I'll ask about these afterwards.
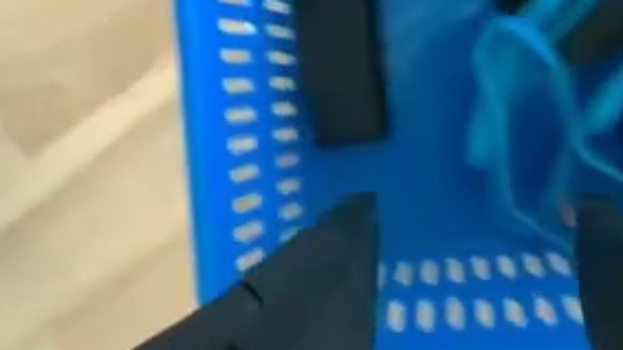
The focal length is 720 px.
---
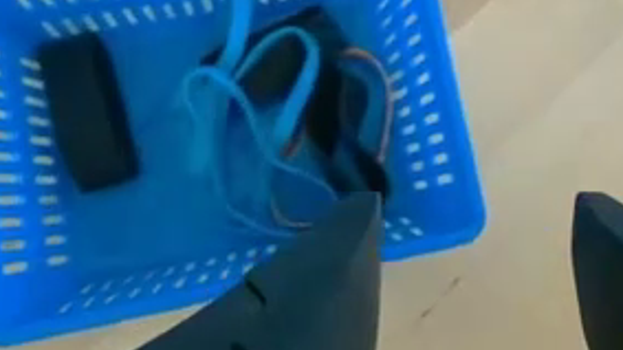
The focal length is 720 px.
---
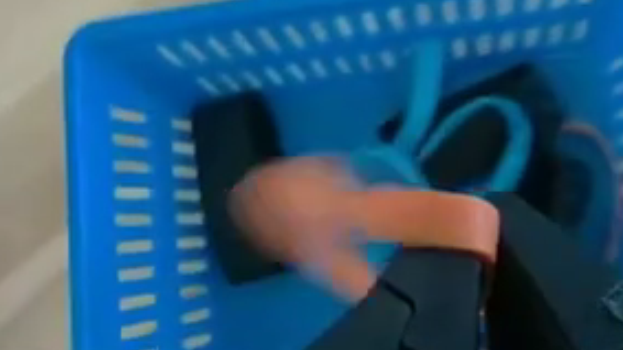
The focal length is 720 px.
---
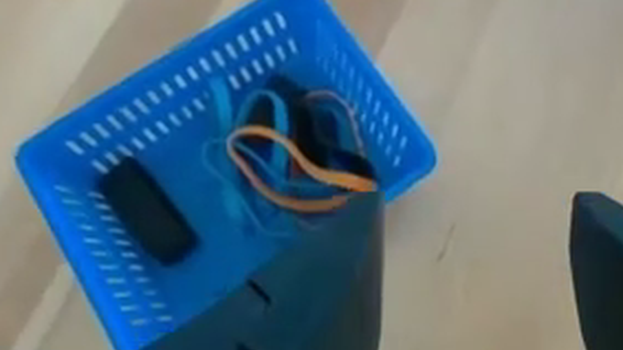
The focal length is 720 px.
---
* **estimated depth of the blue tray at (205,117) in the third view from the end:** 10.1 inches
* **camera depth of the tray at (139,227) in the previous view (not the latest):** 7.9 inches
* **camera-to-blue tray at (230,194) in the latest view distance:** 13.8 inches
